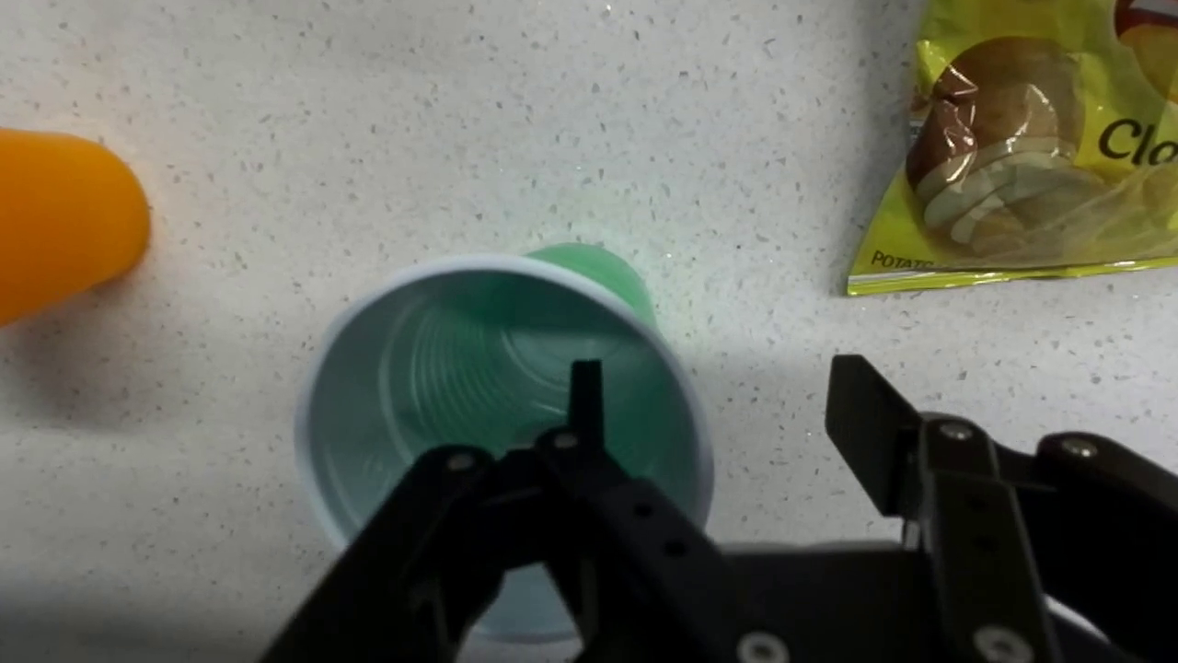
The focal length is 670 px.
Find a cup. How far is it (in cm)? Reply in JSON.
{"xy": [75, 213], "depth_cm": 22.1}
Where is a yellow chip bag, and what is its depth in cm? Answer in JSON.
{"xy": [1033, 194], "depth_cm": 19.2}
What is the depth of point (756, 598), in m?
0.077
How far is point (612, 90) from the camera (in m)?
0.234
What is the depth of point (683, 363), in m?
0.258
